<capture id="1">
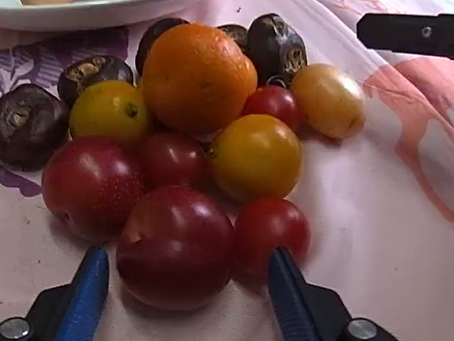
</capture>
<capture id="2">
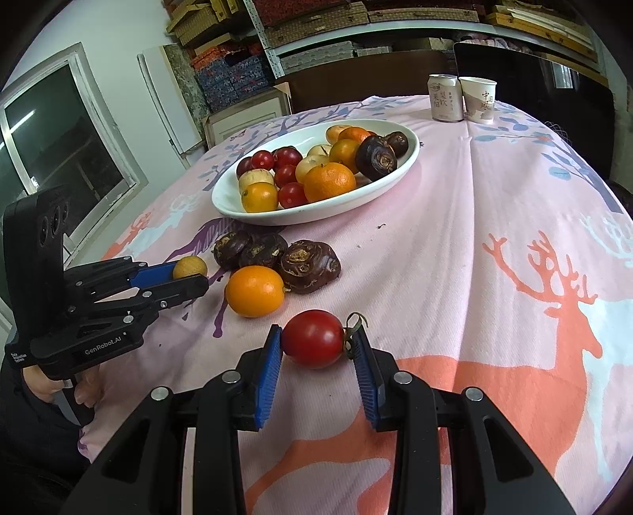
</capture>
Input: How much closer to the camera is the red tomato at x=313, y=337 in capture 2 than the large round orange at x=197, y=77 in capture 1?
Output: 0.036 metres
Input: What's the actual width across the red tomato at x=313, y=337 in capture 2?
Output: approx. 0.029 metres
